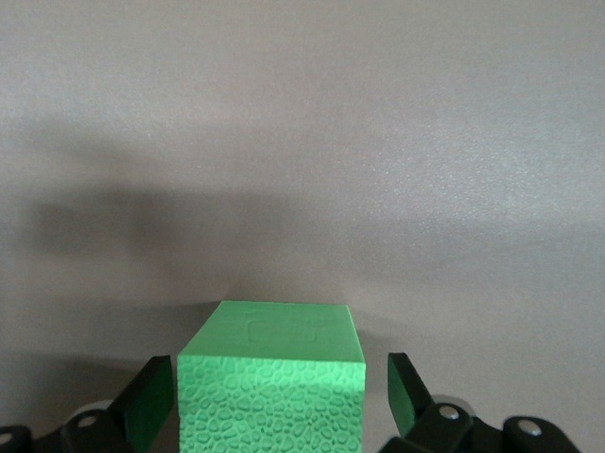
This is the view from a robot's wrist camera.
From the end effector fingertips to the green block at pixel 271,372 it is 0.05 m.
